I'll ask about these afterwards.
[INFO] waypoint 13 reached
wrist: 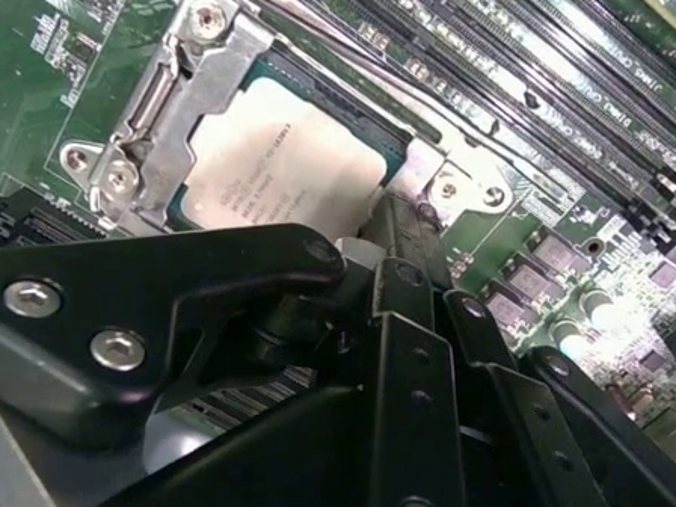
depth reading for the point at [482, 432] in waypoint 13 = 9.4 centimeters.
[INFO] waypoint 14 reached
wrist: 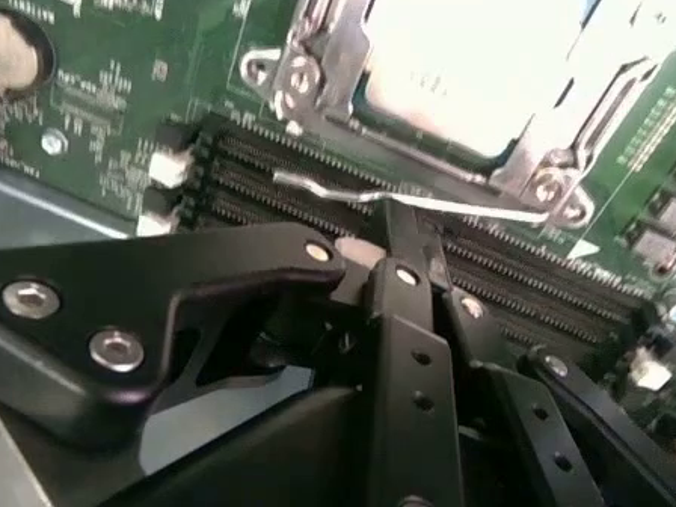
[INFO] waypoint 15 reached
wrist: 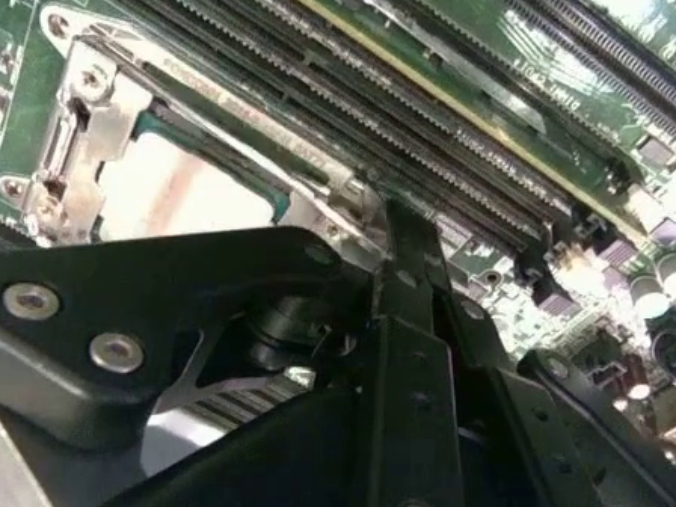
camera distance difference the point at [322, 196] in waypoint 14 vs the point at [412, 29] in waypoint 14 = 3.5 centimeters.
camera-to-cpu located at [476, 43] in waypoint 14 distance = 13.9 centimeters.
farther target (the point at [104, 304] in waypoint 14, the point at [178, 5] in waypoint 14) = The point at [178, 5] in waypoint 14.
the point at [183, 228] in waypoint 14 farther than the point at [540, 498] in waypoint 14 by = 10.1 centimeters.
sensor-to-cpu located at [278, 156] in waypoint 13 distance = 14.8 centimeters.
